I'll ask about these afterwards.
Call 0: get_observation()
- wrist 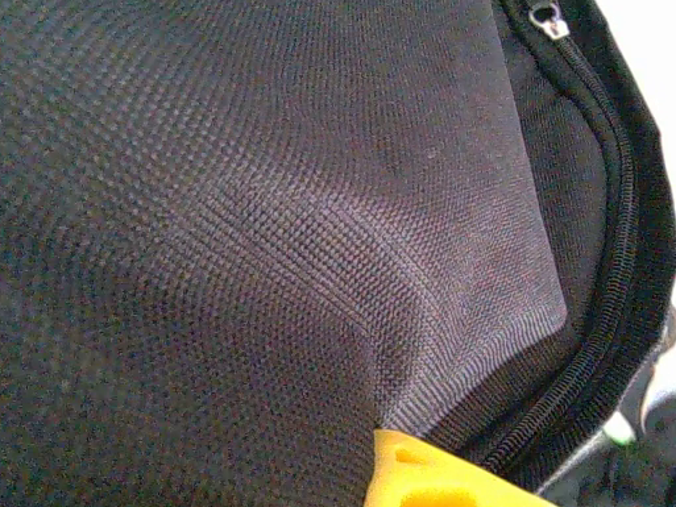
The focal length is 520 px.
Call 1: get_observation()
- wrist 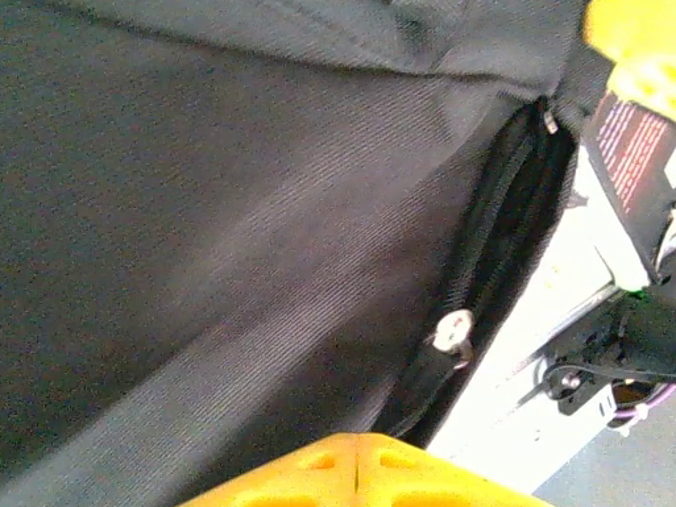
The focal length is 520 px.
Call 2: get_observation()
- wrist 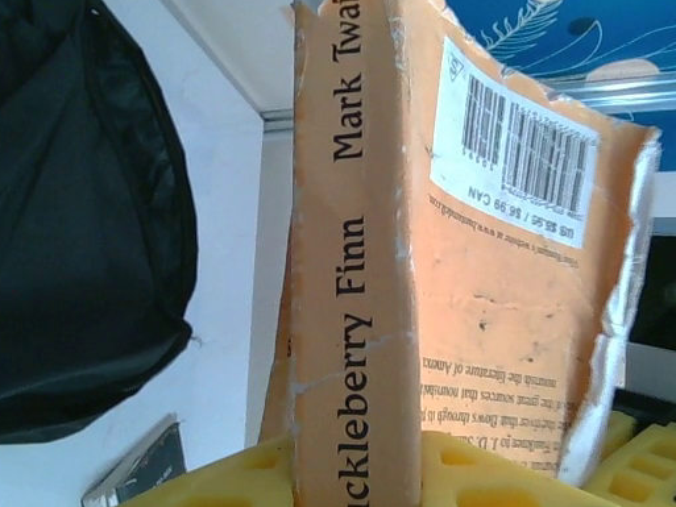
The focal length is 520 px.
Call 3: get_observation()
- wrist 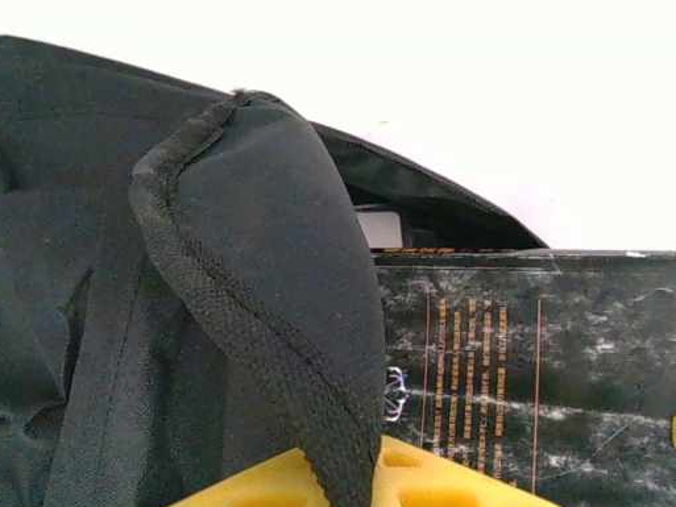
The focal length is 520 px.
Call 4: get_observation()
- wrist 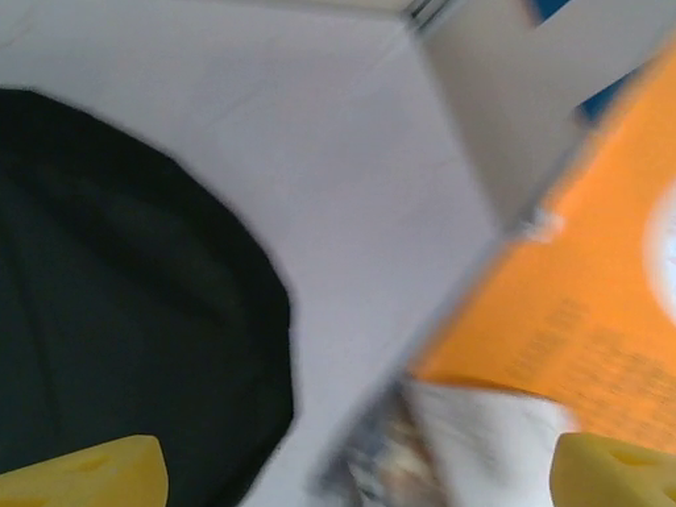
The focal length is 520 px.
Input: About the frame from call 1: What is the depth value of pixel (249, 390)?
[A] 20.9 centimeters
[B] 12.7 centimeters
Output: [B]
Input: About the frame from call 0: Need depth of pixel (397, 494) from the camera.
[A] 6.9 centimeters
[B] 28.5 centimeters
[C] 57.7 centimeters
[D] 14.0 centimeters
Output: [A]
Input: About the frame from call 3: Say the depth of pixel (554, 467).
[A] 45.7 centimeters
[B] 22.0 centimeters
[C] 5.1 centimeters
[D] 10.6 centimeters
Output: [B]
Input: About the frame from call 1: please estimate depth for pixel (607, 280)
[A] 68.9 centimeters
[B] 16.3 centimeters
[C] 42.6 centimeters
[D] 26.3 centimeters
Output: [C]
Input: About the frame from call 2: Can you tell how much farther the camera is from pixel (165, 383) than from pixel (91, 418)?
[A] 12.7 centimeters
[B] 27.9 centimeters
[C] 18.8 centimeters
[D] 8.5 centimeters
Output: [B]
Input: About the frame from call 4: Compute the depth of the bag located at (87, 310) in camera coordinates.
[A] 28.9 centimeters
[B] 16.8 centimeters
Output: [A]
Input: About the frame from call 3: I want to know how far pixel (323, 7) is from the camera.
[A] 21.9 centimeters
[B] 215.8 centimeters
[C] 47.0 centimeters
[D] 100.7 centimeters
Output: [C]
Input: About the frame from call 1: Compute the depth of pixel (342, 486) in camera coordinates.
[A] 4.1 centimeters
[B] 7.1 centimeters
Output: [B]
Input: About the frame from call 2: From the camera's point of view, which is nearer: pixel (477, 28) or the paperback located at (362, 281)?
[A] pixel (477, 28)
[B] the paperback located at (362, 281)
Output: [B]
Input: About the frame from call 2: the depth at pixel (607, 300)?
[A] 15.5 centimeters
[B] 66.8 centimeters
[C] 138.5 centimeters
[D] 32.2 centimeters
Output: [A]
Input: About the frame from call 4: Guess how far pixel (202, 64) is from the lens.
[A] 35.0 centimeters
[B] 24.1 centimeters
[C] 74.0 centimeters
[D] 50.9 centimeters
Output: [D]
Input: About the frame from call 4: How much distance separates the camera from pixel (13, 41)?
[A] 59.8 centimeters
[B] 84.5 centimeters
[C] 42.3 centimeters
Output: [C]
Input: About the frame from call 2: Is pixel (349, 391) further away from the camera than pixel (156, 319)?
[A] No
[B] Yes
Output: [A]
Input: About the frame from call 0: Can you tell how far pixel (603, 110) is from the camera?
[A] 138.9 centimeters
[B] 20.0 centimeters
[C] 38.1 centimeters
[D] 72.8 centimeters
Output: [B]
